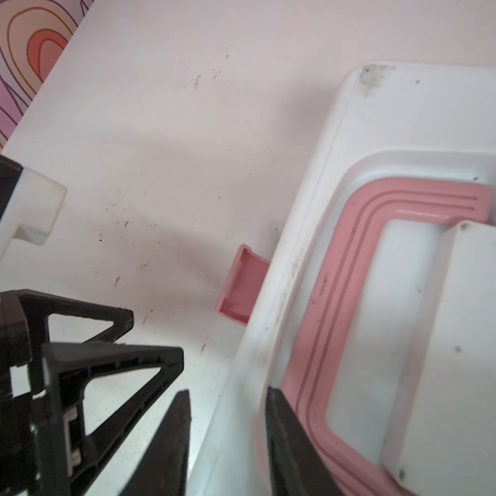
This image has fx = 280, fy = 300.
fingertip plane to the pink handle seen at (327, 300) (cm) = 4.1
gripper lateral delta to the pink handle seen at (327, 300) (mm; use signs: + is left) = -49
